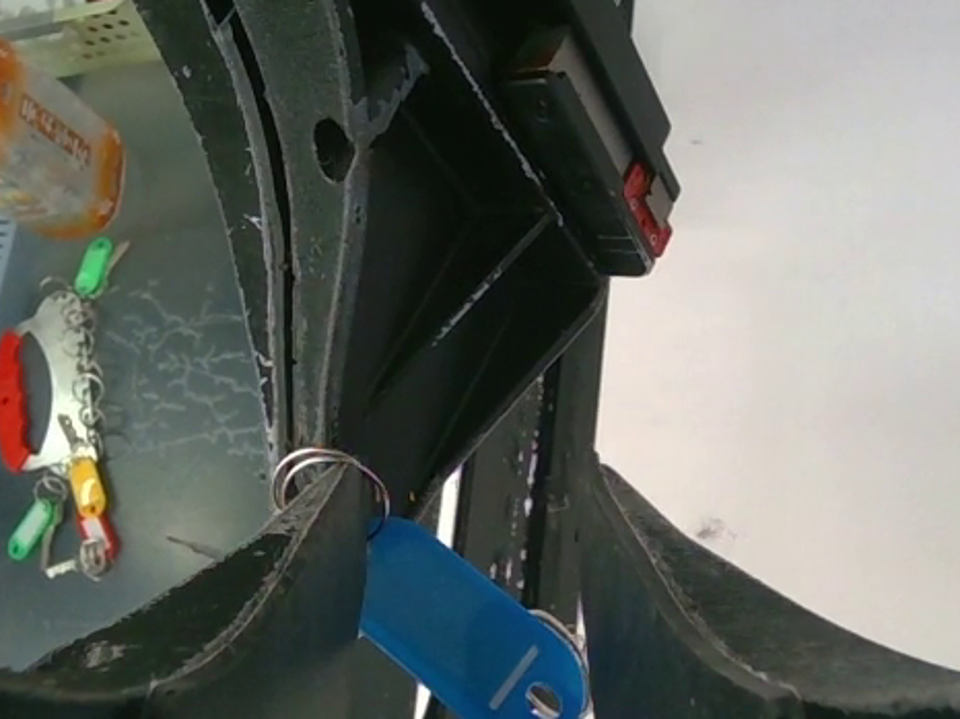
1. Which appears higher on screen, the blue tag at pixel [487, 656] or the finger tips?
In the frame, the finger tips appear higher than the blue tag at pixel [487, 656].
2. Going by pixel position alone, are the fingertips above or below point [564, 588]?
The fingertips appear above point [564, 588] in the image.
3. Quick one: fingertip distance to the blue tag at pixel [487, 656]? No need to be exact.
Estimated at 3 centimeters.
